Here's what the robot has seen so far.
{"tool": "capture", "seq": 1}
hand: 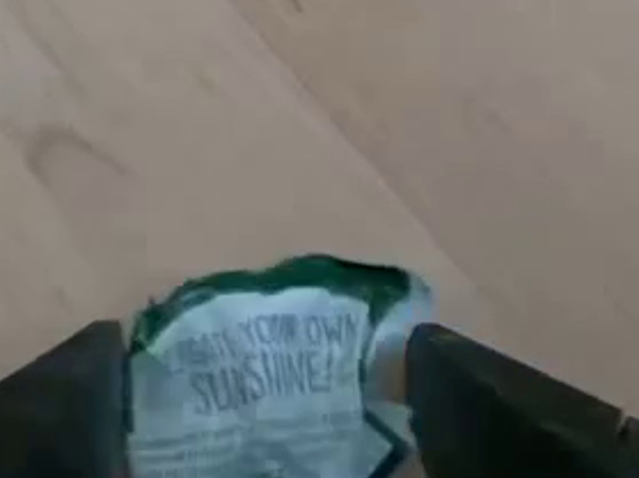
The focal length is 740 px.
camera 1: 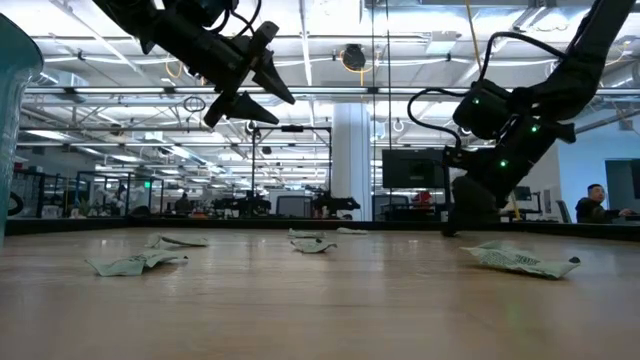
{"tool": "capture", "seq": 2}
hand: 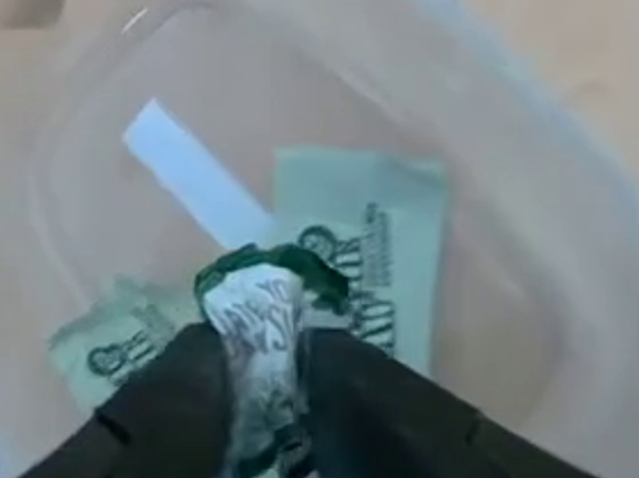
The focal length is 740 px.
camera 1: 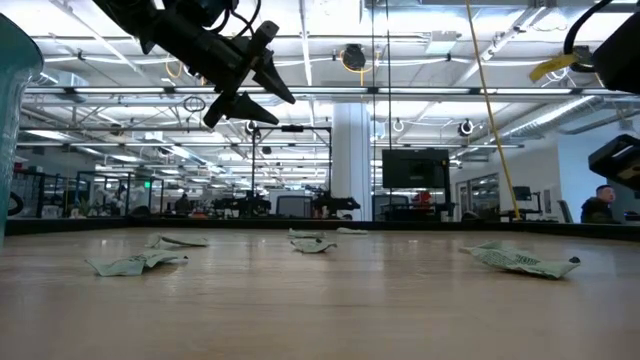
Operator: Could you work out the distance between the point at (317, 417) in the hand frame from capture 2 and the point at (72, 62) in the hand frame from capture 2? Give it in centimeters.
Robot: 11.4
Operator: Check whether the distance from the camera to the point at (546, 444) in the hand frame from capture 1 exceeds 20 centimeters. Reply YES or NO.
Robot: NO.
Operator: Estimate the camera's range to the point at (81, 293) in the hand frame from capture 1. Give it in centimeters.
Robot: 9.7
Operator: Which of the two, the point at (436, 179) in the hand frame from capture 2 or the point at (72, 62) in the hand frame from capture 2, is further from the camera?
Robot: point at (72, 62) in the hand frame from capture 2
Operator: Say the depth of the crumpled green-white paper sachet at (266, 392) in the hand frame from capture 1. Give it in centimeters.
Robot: 9.2
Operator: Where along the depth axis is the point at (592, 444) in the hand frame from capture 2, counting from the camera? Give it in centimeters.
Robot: 13.5
